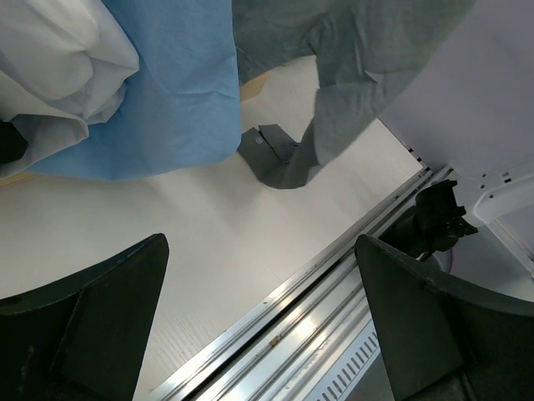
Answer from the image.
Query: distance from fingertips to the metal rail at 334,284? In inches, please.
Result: 15.0
